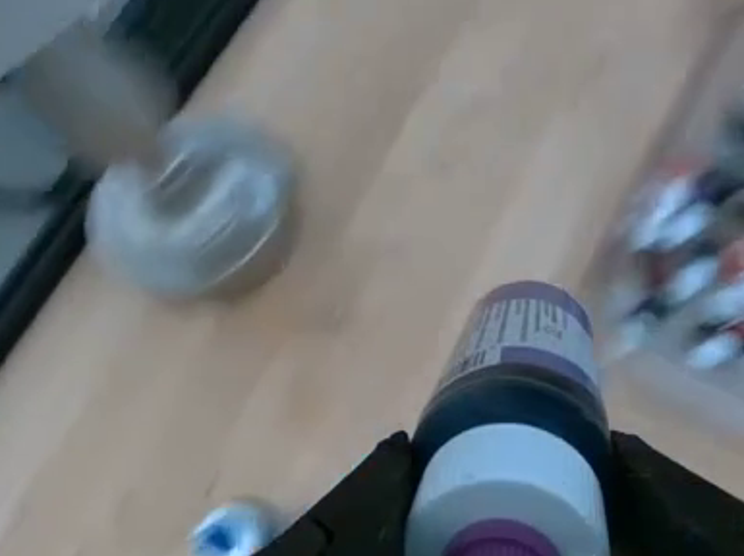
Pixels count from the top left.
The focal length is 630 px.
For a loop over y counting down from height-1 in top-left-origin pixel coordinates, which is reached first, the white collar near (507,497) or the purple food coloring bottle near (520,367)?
The white collar
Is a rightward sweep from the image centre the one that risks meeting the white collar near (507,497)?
Yes
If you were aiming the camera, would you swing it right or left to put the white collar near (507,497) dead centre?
Right
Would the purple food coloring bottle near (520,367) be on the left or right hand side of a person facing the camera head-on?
Left
